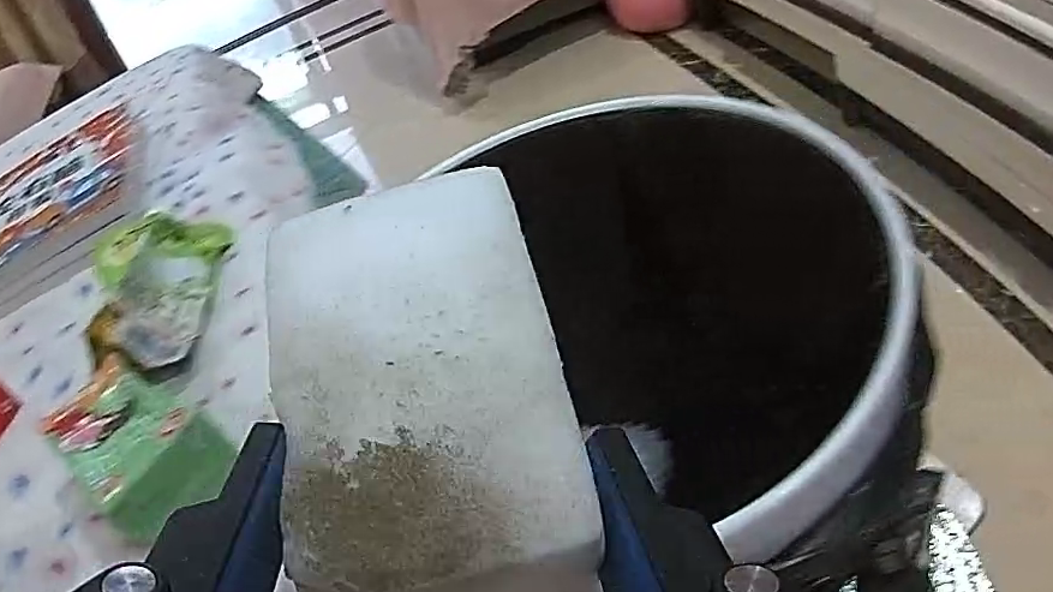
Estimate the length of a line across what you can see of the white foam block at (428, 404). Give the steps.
True size ~ 4.3 cm
Edges: (286, 428), (563, 382)
Size in pixels = sqrt((563 - 286)**2 + (428 - 382)**2) = 281 px
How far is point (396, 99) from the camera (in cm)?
161.3
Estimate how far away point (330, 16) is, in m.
2.316
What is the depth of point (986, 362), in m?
0.620
